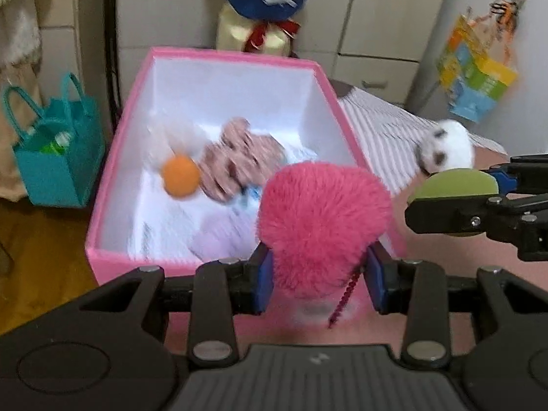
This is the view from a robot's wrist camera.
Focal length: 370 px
Operator: If a crop mistakenly cut the orange ball out of the photo, which half was kept, right or left?
Robot: right
Operator: Suppose the white plush animal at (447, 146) and the pink pompom were shifted, keeping their distances from the camera, so it looked straight through both. Which would be in front, the white plush animal or the pink pompom?
Robot: the pink pompom
Operator: A person faces the camera. To push the white plush animal toward the pink pompom, which way should they slide it, their right or left?
Robot: right
Operator: Measuring horizontal pixel position from the image's left edge, is the pink pompom nearer to that edge than the white plush animal?
Robot: yes
